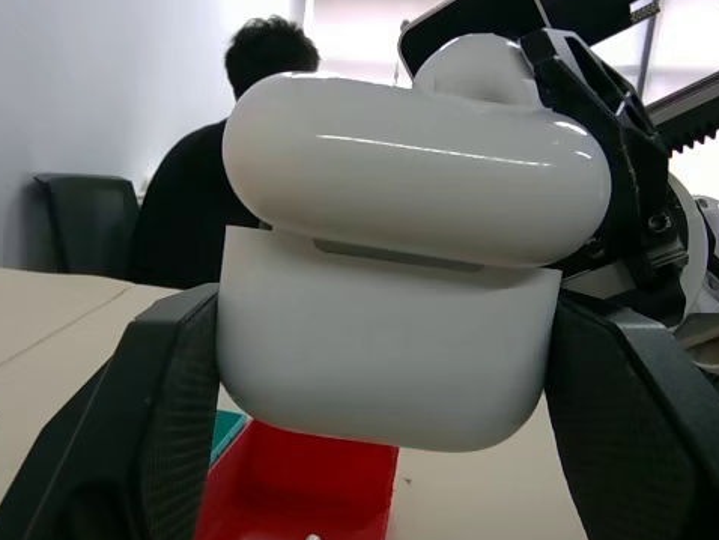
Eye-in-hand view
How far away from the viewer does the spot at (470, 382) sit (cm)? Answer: 8.7 centimeters, roughly.
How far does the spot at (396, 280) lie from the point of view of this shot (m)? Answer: That's 0.088 meters.
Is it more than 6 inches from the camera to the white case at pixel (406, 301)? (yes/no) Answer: no
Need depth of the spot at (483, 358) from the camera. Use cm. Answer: It's about 8.7 centimeters away.
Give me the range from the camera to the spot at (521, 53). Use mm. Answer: Approximately 127 millimeters.
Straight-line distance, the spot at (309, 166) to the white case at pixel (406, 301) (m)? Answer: 0.025 meters
